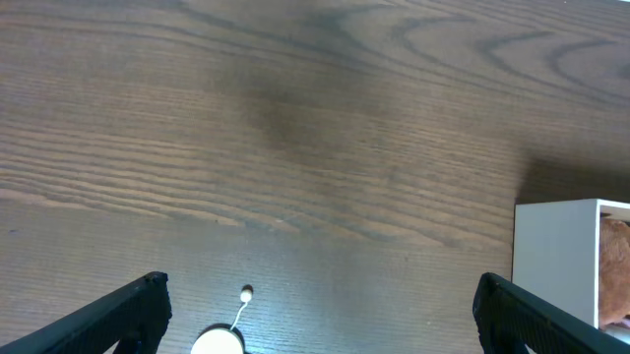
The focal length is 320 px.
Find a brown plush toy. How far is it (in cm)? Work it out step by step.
Position in the image: (613, 229)
Edges: (614, 220), (614, 323)
Span in the image = 323 - 220 = 103 px
True span ≈ 9.5 cm
Distance from the camera = focal length × true span / span in the image = 320 × 9.5 / 103 = 29.5 cm
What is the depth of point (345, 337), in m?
0.332
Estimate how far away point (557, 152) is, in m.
0.388
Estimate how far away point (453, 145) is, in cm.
37.6
